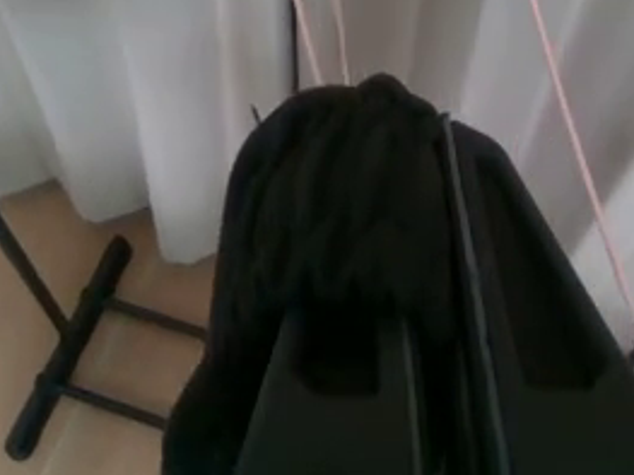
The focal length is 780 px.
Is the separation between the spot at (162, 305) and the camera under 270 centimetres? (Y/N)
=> Y
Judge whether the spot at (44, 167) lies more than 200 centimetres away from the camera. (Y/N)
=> N
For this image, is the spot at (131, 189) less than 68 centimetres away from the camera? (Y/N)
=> N
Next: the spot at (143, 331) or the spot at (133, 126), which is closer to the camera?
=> the spot at (133, 126)
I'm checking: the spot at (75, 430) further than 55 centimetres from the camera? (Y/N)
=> Y
